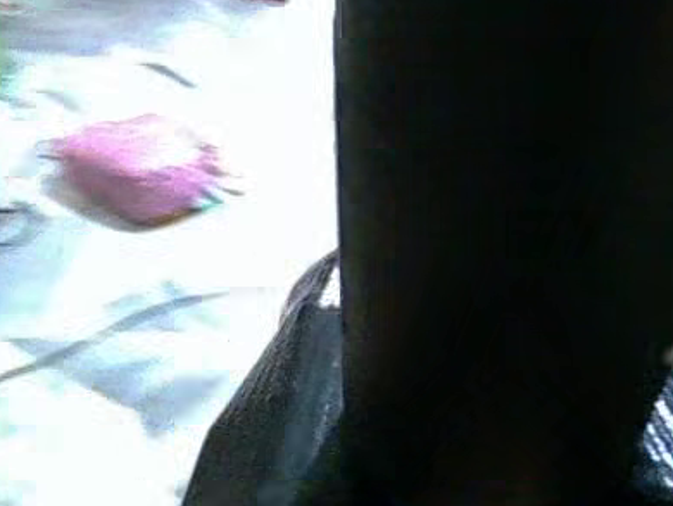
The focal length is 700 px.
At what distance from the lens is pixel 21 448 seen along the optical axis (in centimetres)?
97.8

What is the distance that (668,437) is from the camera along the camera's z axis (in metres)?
0.061

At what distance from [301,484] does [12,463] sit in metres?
1.027

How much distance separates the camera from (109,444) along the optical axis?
0.995 metres

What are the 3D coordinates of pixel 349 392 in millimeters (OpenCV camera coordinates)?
(1, 12, 63)

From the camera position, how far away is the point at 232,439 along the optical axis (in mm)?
63

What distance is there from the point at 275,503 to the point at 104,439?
1020 mm

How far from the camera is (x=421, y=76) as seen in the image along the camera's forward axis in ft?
0.174

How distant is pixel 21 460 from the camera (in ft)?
3.161

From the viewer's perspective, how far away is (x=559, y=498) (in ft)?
0.200

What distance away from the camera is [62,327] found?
1142 mm

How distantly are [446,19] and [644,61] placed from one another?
15mm

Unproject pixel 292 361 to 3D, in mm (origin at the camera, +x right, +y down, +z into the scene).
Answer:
(-4, 10, 68)

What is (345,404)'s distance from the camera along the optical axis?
0.208 ft

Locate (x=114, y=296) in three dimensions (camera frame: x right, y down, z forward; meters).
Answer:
(-0.368, 0.071, 1.204)
